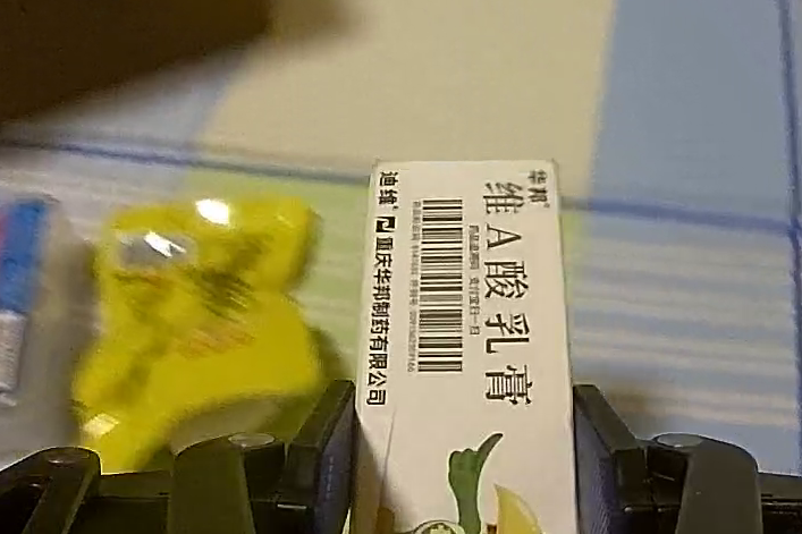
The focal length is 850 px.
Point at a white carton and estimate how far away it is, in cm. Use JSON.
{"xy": [466, 467], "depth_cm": 12.4}
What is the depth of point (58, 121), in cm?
33.1
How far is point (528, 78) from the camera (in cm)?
33.1
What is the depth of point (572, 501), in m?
0.120
